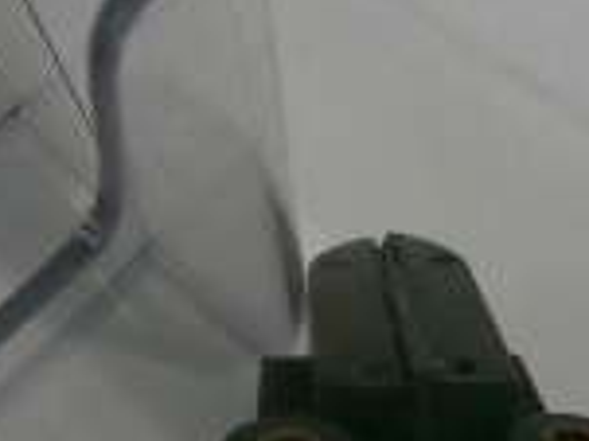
Is the camera more than 3 inches away from the spot at pixel <185, 431>? Answer: Yes.
Please estimate how far the spot at pixel <212, 325> lies from the spot at pixel <458, 236>. Use a full sentence. Answer: The distance separating the spot at pixel <212, 325> and the spot at pixel <458, 236> is roughly 1.8 inches.
Depth of the spot at pixel <239, 279> from the viewer? Use a full sentence. Answer: In this image, the depth of the spot at pixel <239, 279> is roughly 5.5 inches.
Does the spot at pixel <329, 119> lie farther from the camera than the spot at pixel <212, 325>? Answer: Yes.
